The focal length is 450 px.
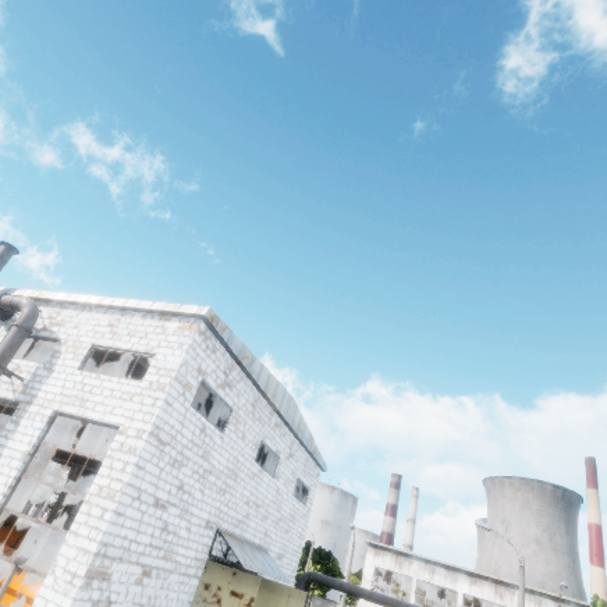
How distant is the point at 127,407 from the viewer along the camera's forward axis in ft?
45.6

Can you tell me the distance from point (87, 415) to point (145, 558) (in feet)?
15.5

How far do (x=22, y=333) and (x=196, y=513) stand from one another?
354 inches

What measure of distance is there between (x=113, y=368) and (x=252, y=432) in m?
9.15

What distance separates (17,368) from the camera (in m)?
16.1

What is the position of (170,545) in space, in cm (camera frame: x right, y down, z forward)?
(-443, 801, 1465)

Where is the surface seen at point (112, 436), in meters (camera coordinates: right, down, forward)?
(-15.34, 10.68, 35.02)

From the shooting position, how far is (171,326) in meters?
15.4

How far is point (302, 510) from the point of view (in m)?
26.9

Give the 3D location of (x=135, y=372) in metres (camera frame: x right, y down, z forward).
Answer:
(-9.42, 3.91, 24.54)

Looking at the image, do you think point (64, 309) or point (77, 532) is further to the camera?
point (64, 309)

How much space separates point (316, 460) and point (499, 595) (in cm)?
2770

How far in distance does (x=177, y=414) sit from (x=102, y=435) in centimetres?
2507

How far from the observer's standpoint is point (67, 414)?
14.5m

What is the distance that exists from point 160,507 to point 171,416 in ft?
9.29

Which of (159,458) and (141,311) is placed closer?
(159,458)

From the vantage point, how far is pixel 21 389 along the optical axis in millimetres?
15490

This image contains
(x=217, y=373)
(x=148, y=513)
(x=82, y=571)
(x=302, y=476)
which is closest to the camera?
(x=82, y=571)

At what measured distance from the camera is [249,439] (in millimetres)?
19530

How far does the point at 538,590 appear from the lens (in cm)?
4090

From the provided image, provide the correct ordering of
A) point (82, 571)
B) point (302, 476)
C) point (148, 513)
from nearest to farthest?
point (82, 571), point (148, 513), point (302, 476)

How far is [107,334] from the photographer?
15.9 m

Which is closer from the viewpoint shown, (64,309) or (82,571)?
(82,571)
